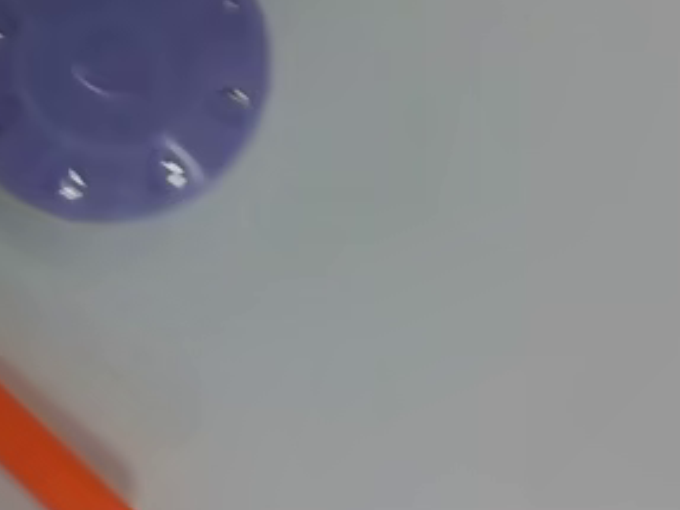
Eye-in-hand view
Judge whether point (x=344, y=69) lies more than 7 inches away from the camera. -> Yes
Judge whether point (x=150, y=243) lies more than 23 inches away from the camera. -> No
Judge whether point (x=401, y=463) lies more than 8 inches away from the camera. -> Yes
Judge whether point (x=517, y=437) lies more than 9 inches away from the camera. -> Yes
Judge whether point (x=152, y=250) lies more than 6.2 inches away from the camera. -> Yes
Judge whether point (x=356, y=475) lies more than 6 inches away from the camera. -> Yes
